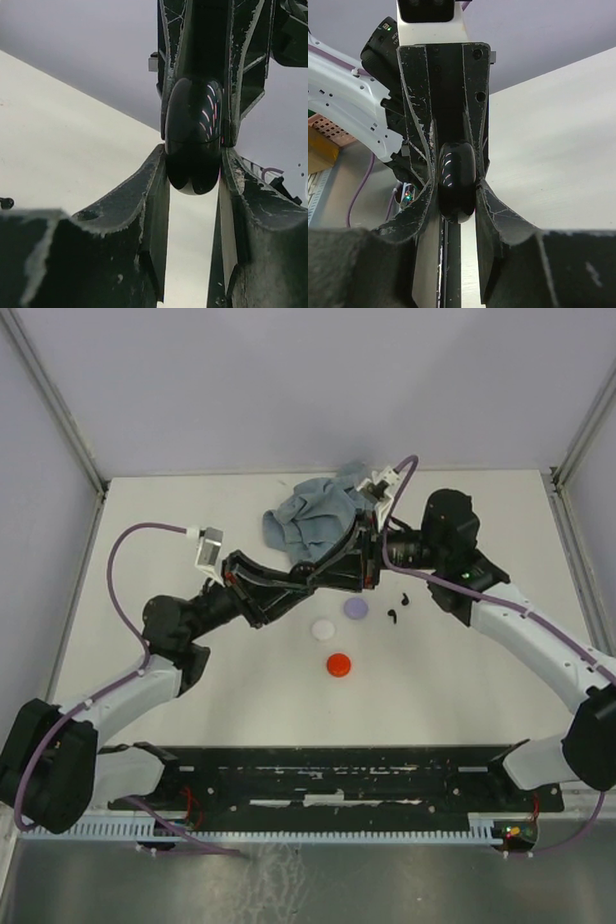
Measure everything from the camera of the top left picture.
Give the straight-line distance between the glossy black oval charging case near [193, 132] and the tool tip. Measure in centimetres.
2.6
